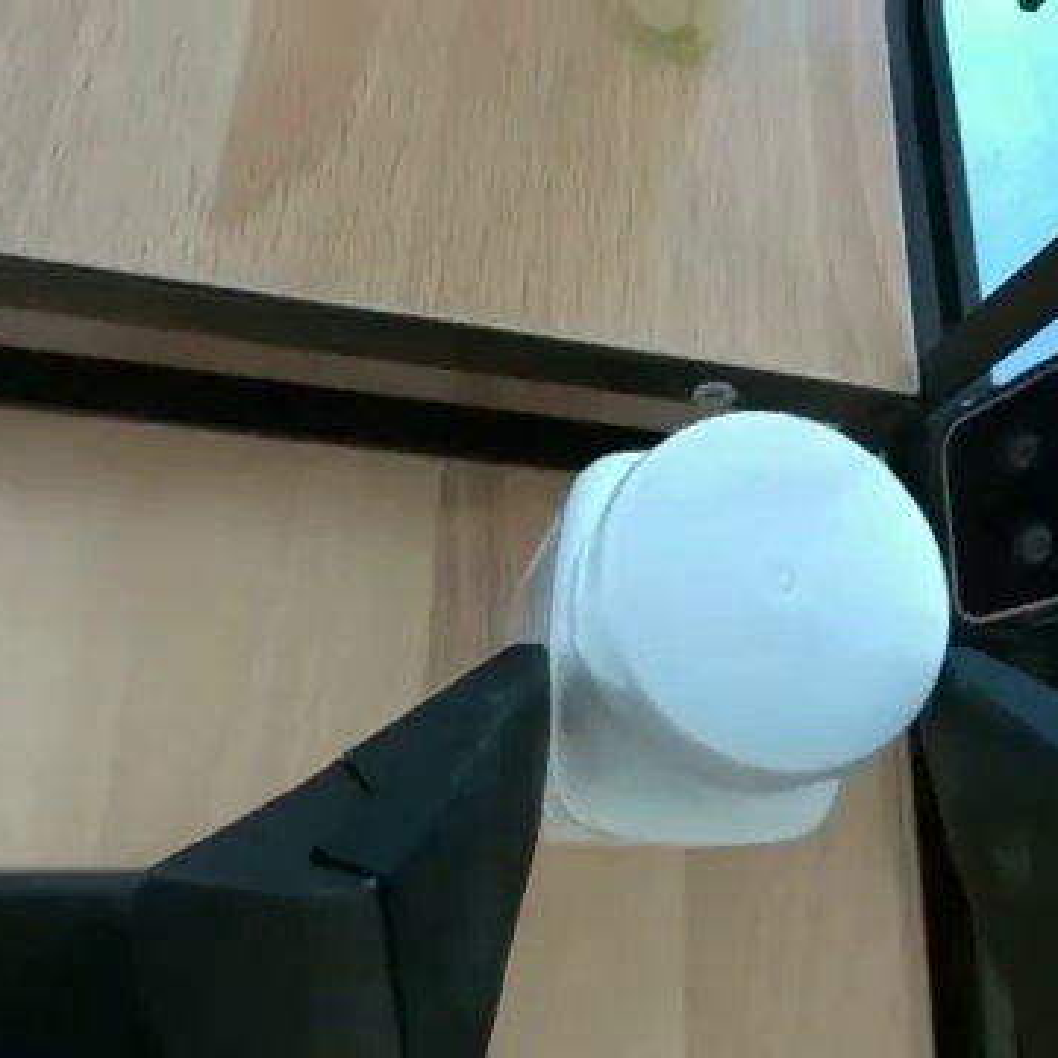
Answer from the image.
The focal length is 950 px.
**Question:** At what distance from the camera does the white cap at (759,621) appear in m?
**Answer:** 0.101 meters

**Question:** Test: the white cap at (759,621) width greater than 0.081 meters?
**Answer:** no

